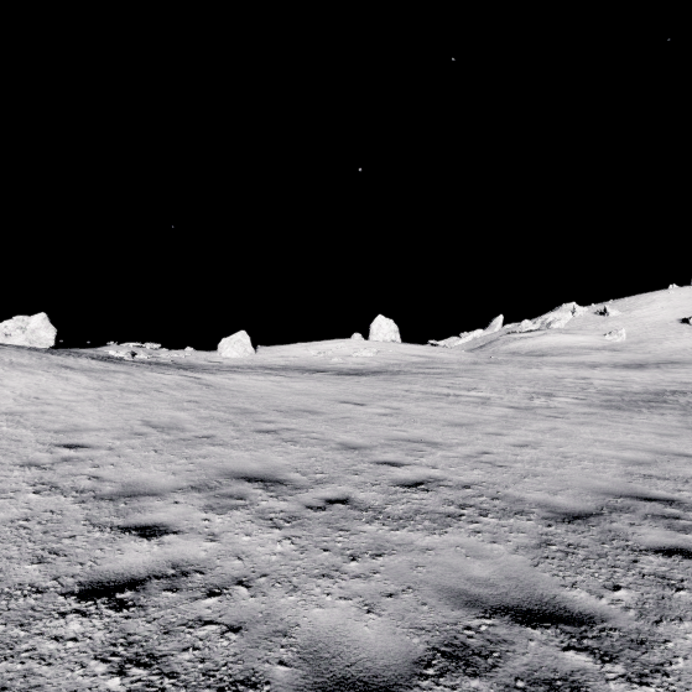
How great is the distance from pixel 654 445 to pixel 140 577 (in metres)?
11.3

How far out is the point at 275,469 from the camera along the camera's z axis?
21.5ft

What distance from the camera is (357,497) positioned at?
555cm

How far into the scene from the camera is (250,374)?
65.6 ft

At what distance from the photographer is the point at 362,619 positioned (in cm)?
300

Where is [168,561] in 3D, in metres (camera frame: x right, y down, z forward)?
(-1.70, 2.09, 3.77)

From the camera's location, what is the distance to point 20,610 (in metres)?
3.02

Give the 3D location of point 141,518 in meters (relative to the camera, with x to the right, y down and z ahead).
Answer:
(-2.40, 2.05, 4.65)

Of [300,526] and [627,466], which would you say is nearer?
[300,526]

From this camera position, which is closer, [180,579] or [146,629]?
[146,629]

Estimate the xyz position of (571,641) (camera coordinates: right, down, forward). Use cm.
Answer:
(164, 217, 278)

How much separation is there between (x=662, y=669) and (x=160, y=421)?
9.61 m

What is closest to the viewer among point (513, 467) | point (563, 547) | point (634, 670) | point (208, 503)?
point (634, 670)

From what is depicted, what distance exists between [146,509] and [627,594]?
204 inches

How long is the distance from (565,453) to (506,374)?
1819 cm

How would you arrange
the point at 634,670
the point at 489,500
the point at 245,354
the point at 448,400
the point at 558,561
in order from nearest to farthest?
1. the point at 634,670
2. the point at 558,561
3. the point at 489,500
4. the point at 448,400
5. the point at 245,354

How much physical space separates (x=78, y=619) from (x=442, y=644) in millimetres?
2708

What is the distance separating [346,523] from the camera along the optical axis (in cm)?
474

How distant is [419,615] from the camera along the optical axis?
10.0 feet

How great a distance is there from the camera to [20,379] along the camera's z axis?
12.4 meters

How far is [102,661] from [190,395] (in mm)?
11299

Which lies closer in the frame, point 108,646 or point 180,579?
point 108,646

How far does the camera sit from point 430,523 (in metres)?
4.79
